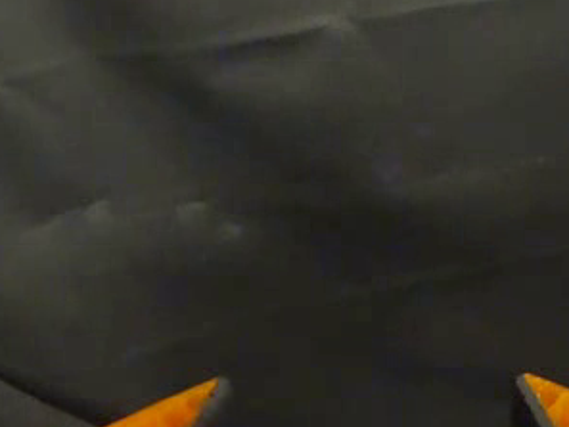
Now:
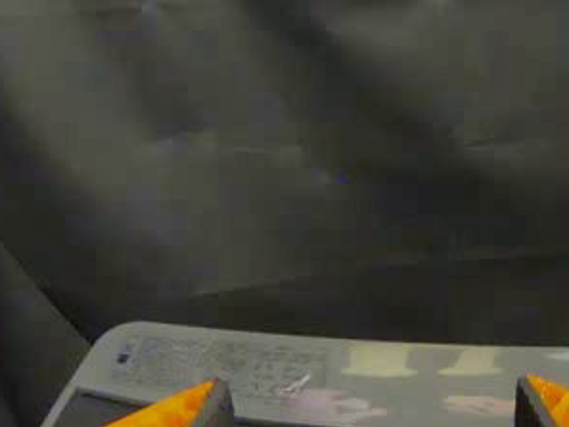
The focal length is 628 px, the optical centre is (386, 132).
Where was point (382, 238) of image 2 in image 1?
[309, 279]
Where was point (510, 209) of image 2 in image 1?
[446, 237]
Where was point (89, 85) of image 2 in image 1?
out of view
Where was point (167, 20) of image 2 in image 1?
[18, 94]
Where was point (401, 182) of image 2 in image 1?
[321, 226]
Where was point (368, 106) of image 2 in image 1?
[272, 154]
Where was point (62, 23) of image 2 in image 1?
out of view
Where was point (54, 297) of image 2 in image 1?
out of view
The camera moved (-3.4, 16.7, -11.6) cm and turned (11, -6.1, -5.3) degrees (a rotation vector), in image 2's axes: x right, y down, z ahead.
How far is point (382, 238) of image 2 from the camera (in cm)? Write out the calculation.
In image 1: (309, 279)
Lens distortion: too large to triangulate
Depth ≈ 77.1 cm
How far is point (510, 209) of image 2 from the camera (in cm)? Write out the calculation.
In image 1: (446, 237)
Lens distortion: too large to triangulate
Depth ≈ 76.9 cm
